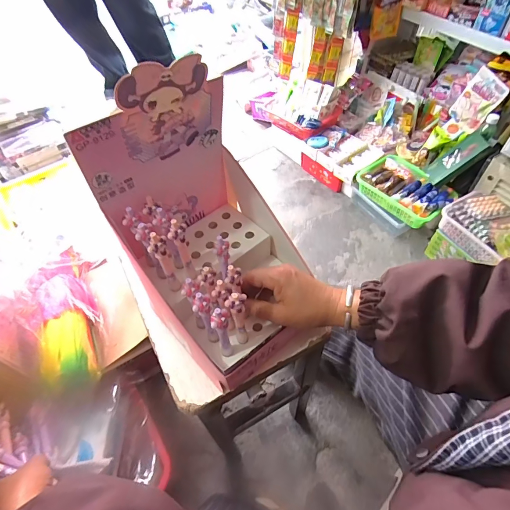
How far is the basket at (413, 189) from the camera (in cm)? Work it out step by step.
Edges: (369, 165), (439, 214)
Actual size ≈ 27.9 cm
Size in the image = sqrt((439 - 369)^2 + (214 - 165)^2) = 85 px
Focal length ≈ 350 px
Depth = focal length * actual size / size in the image = 350 * 27.9 / 85 = 114.9 cm
